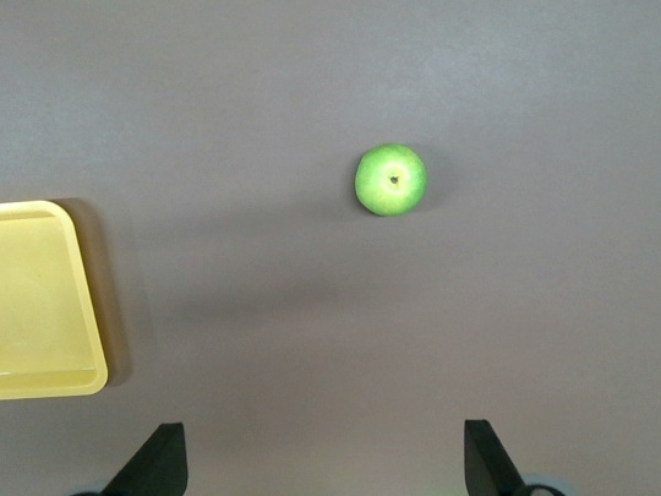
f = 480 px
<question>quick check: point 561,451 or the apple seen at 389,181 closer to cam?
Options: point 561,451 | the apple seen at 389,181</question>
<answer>the apple seen at 389,181</answer>
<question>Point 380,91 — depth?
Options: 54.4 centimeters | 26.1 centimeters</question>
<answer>54.4 centimeters</answer>
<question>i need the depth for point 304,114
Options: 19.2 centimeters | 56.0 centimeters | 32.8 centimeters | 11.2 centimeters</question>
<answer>56.0 centimeters</answer>
